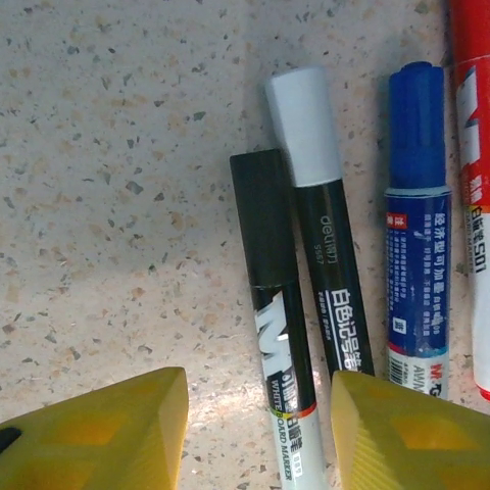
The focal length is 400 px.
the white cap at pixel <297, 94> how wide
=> ~0.6 inches
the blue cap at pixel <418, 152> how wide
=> ~0.5 inches
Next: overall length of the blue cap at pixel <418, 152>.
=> ~1.3 inches
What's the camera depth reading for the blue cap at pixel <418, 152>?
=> ~4.4 inches
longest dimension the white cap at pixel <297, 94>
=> ~1.2 inches
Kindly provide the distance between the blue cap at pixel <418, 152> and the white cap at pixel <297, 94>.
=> ~1.5 inches
